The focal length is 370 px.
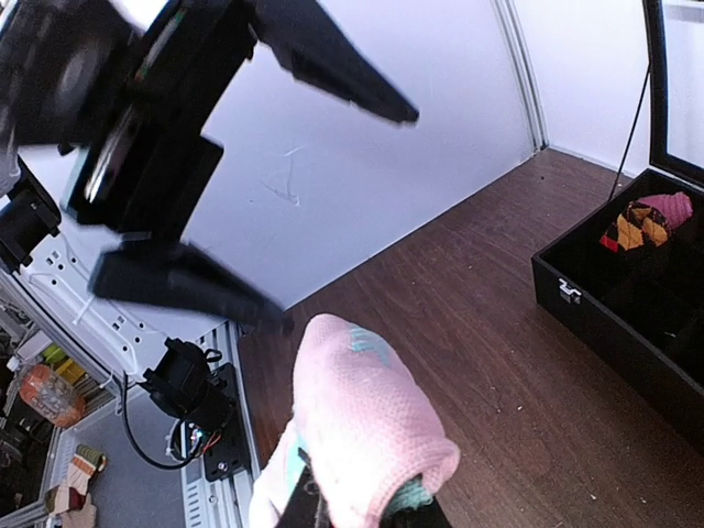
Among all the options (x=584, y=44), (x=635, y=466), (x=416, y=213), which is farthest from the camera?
(x=416, y=213)

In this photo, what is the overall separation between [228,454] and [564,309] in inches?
17.51

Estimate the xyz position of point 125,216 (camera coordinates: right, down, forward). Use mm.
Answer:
(-94, -18, 130)

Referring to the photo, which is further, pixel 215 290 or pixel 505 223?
pixel 505 223

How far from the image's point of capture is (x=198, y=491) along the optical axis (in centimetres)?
39.5

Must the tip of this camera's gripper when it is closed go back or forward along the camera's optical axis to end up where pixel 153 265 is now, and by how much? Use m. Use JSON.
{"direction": "forward", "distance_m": 0.027}

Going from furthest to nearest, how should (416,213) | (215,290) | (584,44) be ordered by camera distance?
(416,213) > (584,44) > (215,290)

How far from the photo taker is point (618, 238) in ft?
1.168

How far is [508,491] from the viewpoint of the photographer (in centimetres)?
27.6

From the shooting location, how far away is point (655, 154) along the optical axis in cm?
37.7

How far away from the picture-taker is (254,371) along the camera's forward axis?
539mm

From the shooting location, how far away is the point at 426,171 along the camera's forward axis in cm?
66.4

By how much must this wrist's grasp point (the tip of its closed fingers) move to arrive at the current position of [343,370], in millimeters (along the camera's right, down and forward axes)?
(-5, -27, 1)

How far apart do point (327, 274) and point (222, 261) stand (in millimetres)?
193

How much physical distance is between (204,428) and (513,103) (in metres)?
0.790

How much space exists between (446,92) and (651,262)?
450 mm

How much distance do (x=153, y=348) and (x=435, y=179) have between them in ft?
1.793

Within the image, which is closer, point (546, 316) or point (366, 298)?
point (546, 316)

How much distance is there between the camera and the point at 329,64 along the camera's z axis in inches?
4.47

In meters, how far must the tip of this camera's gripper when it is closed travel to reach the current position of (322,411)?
0.024

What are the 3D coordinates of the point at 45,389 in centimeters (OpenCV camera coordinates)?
(-65.5, 27.1, 56.0)

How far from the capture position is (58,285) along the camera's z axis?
30.7 cm

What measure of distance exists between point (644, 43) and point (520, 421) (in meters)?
0.528

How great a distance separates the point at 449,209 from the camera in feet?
2.129

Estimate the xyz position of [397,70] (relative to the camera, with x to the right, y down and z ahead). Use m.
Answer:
(0.067, -0.315, 0.562)

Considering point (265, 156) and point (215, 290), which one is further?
point (265, 156)

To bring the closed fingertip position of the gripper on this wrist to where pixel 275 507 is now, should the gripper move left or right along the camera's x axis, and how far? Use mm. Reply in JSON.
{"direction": "left", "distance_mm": 34}
